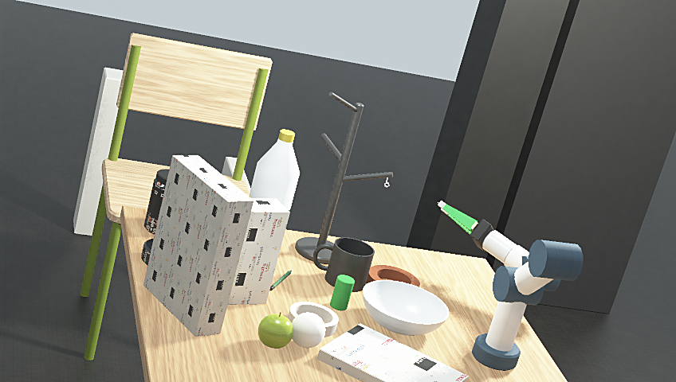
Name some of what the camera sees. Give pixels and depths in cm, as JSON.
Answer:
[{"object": "cylinder", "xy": [342, 292], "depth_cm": 277.3}, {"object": "bowl", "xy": [404, 307], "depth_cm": 285.0}]

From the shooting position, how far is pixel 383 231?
5342 mm

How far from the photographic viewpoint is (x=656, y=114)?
4846mm

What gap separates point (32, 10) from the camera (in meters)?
6.852

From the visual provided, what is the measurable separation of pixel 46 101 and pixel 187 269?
3.356 m

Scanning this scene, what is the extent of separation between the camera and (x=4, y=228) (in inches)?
178.68

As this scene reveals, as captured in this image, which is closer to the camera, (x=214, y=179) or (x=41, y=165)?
(x=214, y=179)

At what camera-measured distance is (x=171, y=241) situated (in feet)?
8.487

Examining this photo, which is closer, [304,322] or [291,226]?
[304,322]

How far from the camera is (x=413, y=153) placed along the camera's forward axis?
6.299 m

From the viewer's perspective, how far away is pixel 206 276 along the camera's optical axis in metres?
2.498

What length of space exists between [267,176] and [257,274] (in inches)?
7.94

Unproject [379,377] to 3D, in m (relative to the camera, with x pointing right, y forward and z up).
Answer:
(0.075, 2.523, -0.342)

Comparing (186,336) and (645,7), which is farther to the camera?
(645,7)

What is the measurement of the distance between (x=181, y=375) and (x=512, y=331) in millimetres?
692

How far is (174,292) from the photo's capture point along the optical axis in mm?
2586

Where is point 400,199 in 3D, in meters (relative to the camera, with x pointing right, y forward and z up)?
(0.259, 5.719, -0.035)

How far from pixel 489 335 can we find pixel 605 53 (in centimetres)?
220.3
